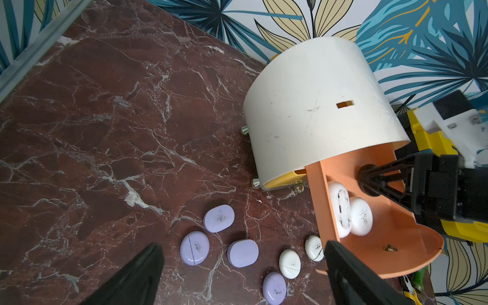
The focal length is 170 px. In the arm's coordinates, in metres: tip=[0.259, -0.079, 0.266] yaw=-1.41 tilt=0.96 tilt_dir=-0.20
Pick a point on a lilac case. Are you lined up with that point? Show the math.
Lilac case: pixel (195, 245)
Going straight down, the gripper lands at: (180, 235)
Gap right in the picture ≈ 0.025 m
Gap up in the picture ≈ -0.014 m
Picture right, in the arm's axes = (cos(yaw), sin(yaw)) = (cos(-1.41), sin(-1.41)) = (0.160, -0.987)
Picture up, in the arm's axes = (-sin(yaw), cos(yaw)) = (0.987, 0.160)
Move = gap right × picture right + gap up × picture up = 0.025 × (0.160, -0.987) + (-0.014) × (0.987, 0.160) = (-0.010, -0.027) m
Goal = tip + move = (0.259, -0.079) + (-0.010, -0.027) = (0.249, -0.106) m
Length of the move = √((-0.010)² + (-0.027)²) = 0.029 m
Lined up (within 0.02 m)? 0.029 ≥ 0.02, so no
